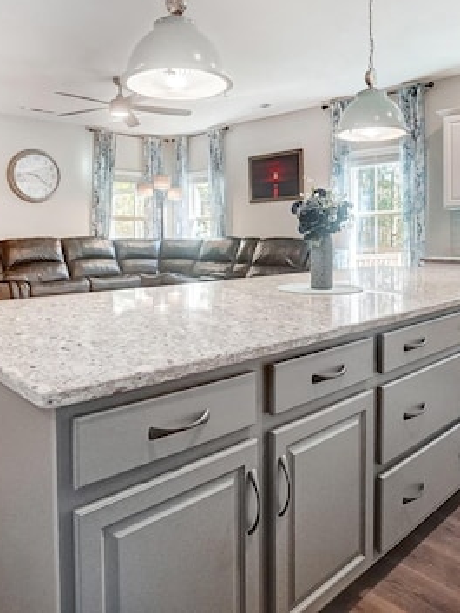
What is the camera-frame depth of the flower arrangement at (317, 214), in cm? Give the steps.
Edge pixels: (297, 222), (350, 204)
Real span across the view ≈ 24.9 cm
Span in pixels = √((350 - 297)² + (222 - 204)²) = 56 px
Focal length ≈ 490 px
Depth = focal length · real span / span in pixels = 490 · 24.9 / 56 = 217.9 cm
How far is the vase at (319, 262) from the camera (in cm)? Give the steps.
Edge pixels: (321, 236), (321, 290)
Real span across the view ≈ 25.0 cm
Span in pixels = 290 - 236 = 54 px
Depth = focal length · real span / span in pixels = 490 · 25.0 / 54 = 226.9 cm
